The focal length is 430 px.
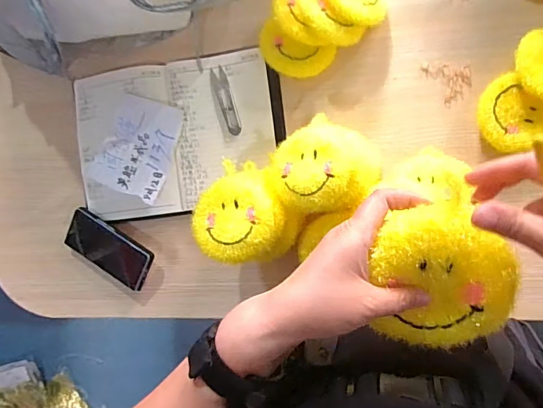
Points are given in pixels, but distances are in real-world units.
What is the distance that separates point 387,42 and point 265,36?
0.634ft

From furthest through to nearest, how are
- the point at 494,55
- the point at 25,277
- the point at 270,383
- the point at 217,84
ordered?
1. the point at 25,277
2. the point at 217,84
3. the point at 494,55
4. the point at 270,383

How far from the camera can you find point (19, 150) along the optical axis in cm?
82.2

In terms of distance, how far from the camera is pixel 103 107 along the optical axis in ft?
2.490

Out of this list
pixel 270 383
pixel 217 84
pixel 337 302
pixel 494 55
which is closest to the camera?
pixel 337 302

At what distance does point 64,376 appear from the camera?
1587 millimetres

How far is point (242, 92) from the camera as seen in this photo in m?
0.724

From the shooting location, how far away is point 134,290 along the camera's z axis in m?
0.751

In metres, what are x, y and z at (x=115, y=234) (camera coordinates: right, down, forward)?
(-0.263, 0.054, 0.760)

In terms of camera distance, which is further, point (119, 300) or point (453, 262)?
point (119, 300)

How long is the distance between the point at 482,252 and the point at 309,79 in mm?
480

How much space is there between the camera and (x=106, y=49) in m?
0.776

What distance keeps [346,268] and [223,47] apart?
56.3 centimetres

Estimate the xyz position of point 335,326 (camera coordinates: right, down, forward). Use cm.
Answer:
(4.4, 8.3, 28.3)

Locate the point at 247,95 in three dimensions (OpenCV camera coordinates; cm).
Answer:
(-3.5, -17.8, 72.2)

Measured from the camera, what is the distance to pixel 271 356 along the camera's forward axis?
0.970ft

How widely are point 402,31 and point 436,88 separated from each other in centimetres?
10.4

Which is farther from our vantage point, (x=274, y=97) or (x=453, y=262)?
(x=274, y=97)

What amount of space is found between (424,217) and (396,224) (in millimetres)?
20

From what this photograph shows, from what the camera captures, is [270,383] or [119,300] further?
[119,300]

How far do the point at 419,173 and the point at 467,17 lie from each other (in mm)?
259

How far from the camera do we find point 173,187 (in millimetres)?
735

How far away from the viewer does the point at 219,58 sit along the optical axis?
2.407 ft
